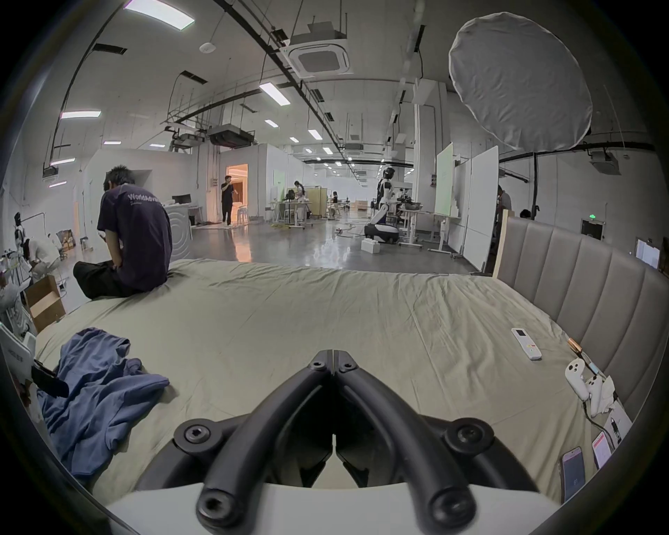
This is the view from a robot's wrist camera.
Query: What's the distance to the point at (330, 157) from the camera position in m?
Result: 6.80
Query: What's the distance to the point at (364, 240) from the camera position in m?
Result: 3.30
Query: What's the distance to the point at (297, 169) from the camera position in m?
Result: 6.77
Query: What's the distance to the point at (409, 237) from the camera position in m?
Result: 4.23
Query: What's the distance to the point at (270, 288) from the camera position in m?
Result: 0.73
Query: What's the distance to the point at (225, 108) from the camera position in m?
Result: 4.74
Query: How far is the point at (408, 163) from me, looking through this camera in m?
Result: 6.11
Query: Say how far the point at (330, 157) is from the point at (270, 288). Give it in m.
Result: 7.44
